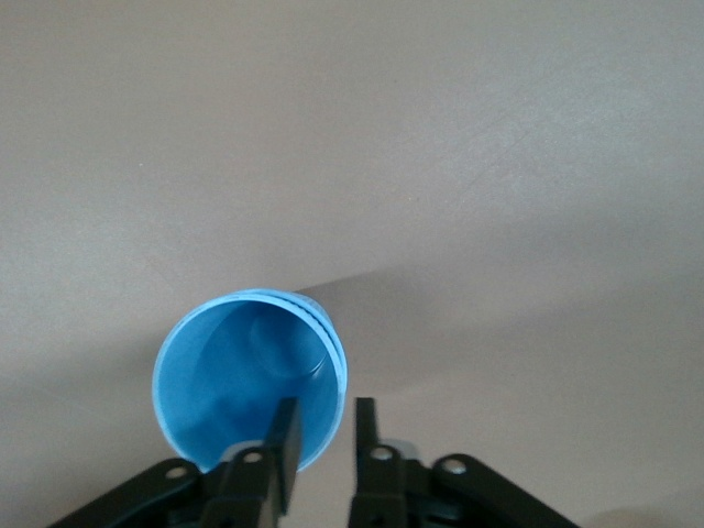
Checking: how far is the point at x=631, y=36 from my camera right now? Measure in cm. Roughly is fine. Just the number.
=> 29
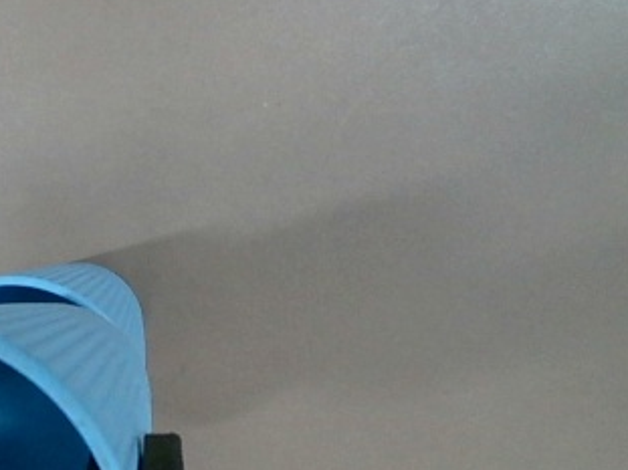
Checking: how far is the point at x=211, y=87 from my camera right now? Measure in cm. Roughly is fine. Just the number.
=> 33
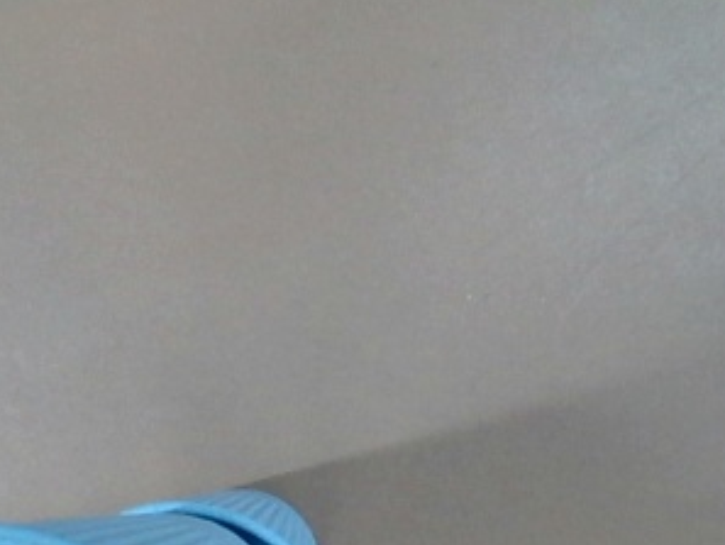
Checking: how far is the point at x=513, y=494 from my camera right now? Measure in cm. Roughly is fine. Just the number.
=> 33
